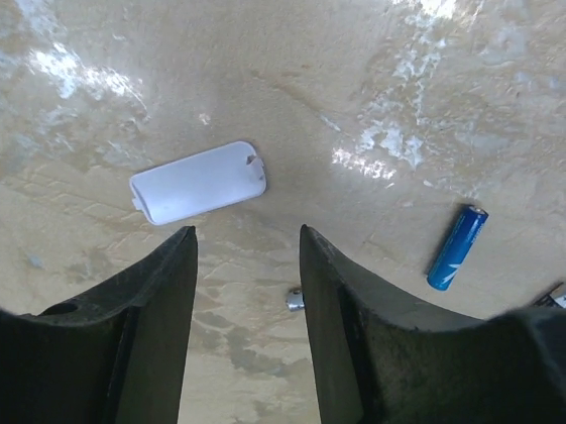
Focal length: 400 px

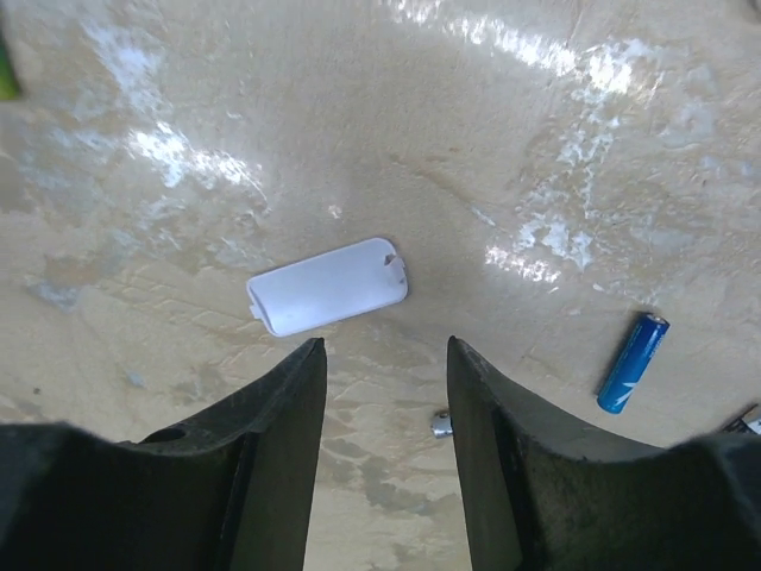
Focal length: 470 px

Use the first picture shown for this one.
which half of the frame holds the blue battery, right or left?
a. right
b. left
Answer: a
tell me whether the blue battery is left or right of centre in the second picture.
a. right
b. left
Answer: a
